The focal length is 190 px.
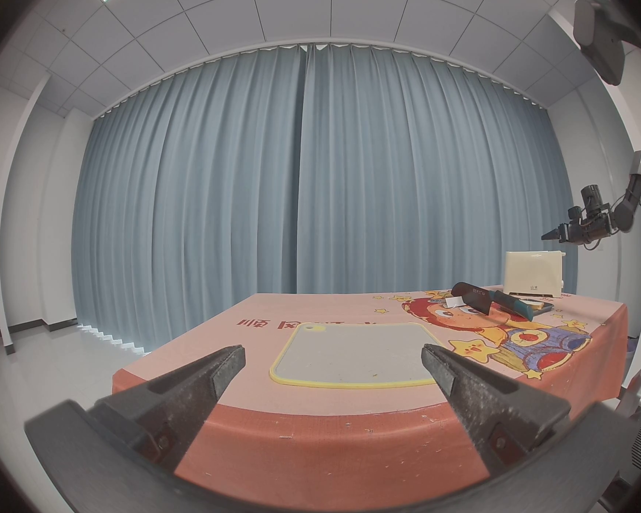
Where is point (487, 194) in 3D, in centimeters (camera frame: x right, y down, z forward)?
(131.1, -48.4, 115.5)

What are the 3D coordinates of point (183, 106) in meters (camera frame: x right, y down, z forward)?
(-1.241, -1.332, 1.206)

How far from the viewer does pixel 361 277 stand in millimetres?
1205

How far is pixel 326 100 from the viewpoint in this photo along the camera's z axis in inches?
47.10

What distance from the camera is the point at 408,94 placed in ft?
3.805

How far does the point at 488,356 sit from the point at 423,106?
1.749 meters

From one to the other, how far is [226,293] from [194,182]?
0.860 meters

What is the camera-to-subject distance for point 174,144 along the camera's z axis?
1.212 metres

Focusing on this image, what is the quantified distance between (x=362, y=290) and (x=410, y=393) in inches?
41.16

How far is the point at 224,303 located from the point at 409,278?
1.282m

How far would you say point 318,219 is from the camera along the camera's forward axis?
1.222m

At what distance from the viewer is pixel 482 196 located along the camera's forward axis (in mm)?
1159

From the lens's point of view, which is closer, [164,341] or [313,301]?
[313,301]

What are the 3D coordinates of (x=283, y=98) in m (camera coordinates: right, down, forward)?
(-0.291, -1.215, 1.199)

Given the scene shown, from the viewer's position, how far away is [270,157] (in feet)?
3.955

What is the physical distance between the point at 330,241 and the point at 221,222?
76.0 centimetres

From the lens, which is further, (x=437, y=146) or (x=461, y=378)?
(x=437, y=146)

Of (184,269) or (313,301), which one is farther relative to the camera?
(184,269)

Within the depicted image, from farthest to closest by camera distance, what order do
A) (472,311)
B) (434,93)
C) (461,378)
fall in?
(434,93) > (472,311) > (461,378)

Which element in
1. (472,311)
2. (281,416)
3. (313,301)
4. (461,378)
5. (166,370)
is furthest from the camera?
(313,301)

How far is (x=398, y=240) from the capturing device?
1190 millimetres

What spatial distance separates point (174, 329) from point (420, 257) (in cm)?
191.1

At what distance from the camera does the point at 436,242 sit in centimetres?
119.3
